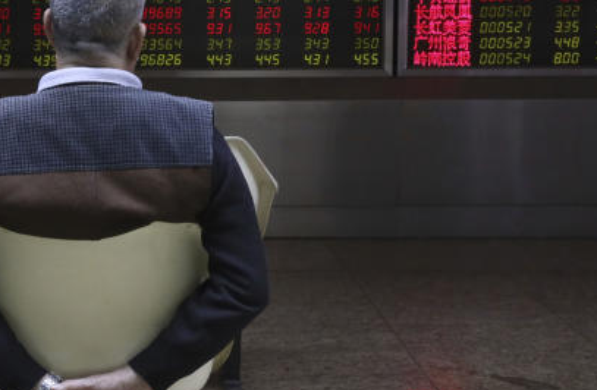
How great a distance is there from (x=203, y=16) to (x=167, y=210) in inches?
139

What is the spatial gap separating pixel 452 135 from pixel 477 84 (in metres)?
0.28

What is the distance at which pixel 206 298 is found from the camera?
171cm

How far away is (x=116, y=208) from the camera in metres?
1.60

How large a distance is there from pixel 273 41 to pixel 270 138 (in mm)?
469

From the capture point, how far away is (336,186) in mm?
5302

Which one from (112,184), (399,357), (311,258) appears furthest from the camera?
(311,258)

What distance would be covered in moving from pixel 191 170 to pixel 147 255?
18 cm

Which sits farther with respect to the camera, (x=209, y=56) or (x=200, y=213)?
(x=209, y=56)

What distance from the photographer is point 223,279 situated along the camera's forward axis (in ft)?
5.62

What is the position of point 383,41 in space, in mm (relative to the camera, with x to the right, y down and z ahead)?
(406, -744, 5216)

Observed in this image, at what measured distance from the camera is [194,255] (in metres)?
1.76

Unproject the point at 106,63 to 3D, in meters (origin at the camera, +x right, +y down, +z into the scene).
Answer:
(-0.31, -0.21, 1.68)

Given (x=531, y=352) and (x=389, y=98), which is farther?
(x=389, y=98)

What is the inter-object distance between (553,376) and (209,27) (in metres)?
2.45

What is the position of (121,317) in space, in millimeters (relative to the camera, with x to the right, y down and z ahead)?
(-291, 202, 1736)

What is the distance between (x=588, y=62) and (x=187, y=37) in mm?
1935

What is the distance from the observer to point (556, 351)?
365cm

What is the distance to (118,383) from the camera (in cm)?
170

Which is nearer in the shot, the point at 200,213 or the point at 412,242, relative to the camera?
the point at 200,213

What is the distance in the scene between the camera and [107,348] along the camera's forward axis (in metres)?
1.75

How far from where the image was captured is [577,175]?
5.41m

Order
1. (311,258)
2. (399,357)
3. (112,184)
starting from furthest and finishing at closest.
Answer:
(311,258), (399,357), (112,184)
